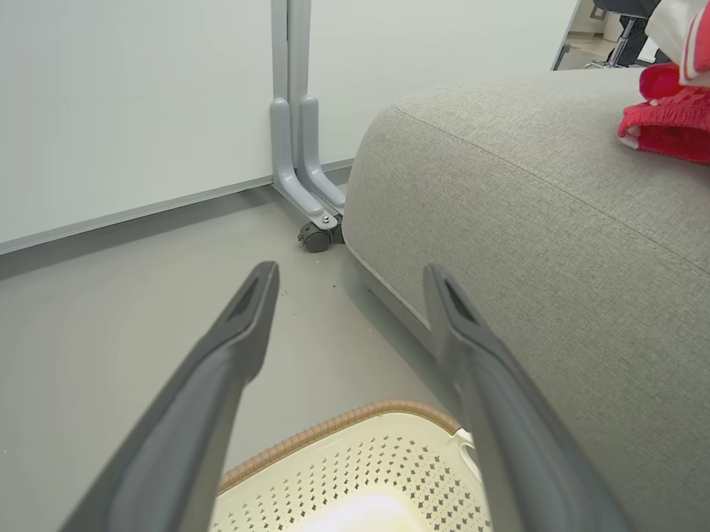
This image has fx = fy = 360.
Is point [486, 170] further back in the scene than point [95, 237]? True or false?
false
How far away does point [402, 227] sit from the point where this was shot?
approximately 43cm
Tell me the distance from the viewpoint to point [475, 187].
approximately 35cm
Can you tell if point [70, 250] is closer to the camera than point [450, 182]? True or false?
false
